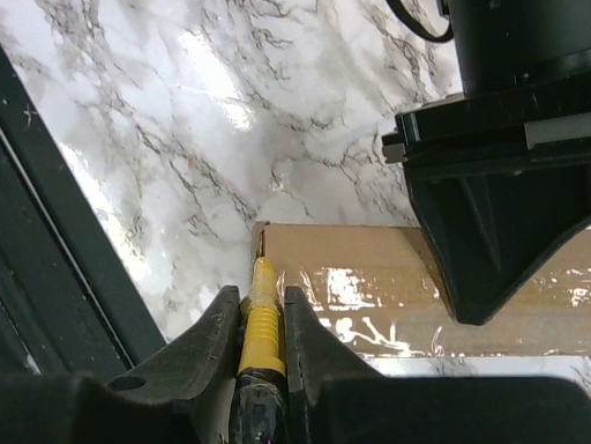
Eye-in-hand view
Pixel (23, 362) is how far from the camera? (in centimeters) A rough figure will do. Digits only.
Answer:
36
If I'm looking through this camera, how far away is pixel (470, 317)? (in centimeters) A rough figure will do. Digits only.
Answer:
20
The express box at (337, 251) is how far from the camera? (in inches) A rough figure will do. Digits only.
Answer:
8
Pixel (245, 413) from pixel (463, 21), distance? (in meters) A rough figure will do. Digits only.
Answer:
0.14
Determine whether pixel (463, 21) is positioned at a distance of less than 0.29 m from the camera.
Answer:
yes
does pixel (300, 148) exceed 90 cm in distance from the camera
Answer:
no
